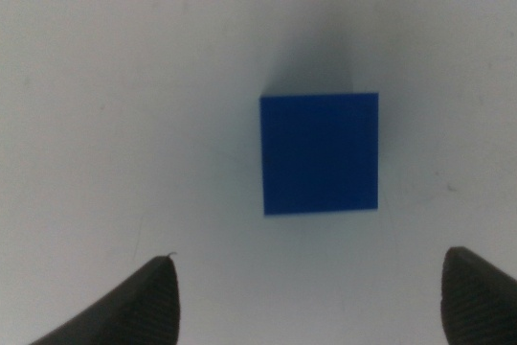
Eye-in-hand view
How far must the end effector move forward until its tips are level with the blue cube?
7.8 centimetres

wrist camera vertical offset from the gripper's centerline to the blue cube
up 1.2 centimetres

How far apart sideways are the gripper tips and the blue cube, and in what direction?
right 0.7 centimetres

